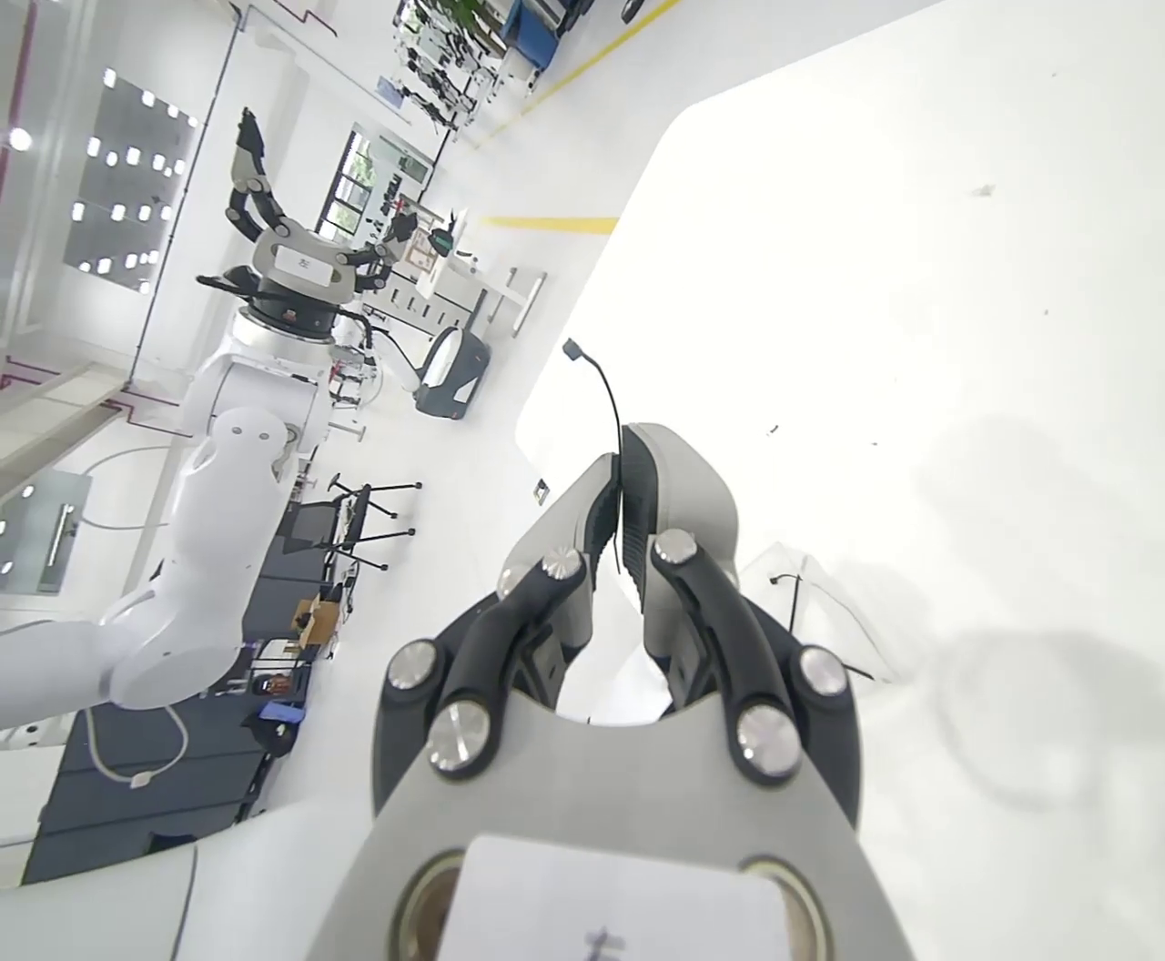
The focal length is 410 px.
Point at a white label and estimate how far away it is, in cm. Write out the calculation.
Pixel: (528, 899)
Edges: (454, 898), (780, 898)
Span in the image = 780 − 454 = 326 px
Physical span ≈ 3.4 cm
Distance = focal length × physical span / span in the image = 410 × 3.4 / 326 = 4.3 cm
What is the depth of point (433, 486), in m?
3.201
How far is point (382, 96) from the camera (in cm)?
521.9
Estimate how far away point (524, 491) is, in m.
2.065
